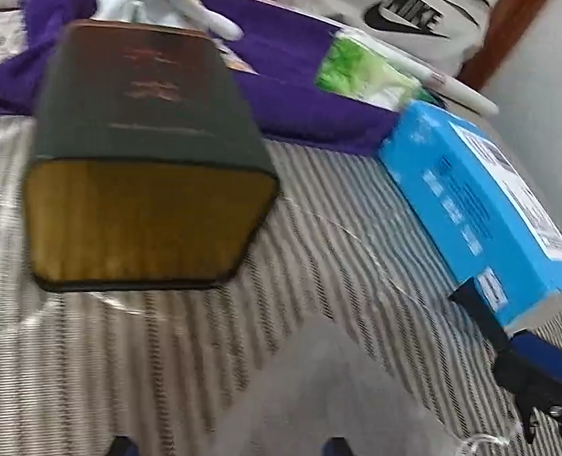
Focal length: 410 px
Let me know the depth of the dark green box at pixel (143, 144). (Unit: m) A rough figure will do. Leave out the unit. 0.11
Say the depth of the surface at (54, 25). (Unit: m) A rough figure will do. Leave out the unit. 0.22
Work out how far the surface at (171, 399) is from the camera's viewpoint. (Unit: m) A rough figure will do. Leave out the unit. 0.13
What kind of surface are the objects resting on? A striped fabric
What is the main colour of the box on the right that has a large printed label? Bright blue
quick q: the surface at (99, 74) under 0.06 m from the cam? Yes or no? No.
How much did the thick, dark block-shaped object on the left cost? The photo doesn't show its price, so I can't tell.
